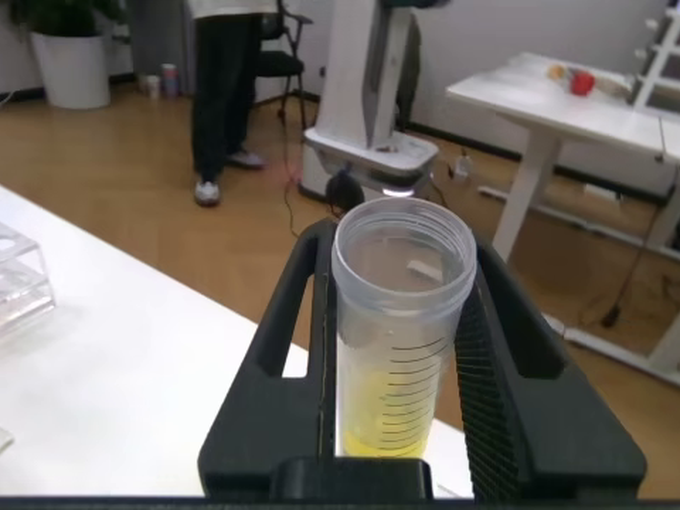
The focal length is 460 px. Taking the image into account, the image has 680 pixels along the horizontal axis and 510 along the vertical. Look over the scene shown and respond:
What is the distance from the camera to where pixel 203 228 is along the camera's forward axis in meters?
1.90

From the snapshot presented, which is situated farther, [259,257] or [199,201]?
[199,201]

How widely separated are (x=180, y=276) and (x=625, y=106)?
1.61m

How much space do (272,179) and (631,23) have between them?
2098 millimetres

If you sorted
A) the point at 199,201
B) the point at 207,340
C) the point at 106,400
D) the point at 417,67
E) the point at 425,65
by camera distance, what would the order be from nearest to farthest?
the point at 106,400, the point at 207,340, the point at 199,201, the point at 417,67, the point at 425,65

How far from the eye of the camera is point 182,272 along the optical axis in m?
1.64

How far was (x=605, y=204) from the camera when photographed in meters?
2.62

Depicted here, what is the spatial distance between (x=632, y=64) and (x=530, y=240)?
50.62 inches

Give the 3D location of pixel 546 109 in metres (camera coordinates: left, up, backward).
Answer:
(-0.591, 0.416, -1.295)

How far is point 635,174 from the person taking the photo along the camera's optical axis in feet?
9.15

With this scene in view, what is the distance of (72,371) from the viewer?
0.38 m

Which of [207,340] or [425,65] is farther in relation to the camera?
[425,65]

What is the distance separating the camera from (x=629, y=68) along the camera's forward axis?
251.7cm

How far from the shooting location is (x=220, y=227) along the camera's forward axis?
191.6 cm

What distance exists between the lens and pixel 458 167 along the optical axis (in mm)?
2573

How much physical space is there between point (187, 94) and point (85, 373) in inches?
129.04

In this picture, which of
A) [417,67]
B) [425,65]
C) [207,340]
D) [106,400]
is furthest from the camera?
[425,65]

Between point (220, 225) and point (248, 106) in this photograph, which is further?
point (248, 106)

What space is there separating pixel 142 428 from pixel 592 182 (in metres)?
3.18

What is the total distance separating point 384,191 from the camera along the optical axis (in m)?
2.01

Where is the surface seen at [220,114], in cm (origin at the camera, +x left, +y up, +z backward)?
(50.5, 59.7, -197.0)

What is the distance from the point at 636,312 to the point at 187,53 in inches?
120.06

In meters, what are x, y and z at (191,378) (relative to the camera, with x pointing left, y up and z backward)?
(0.125, -0.105, -0.391)
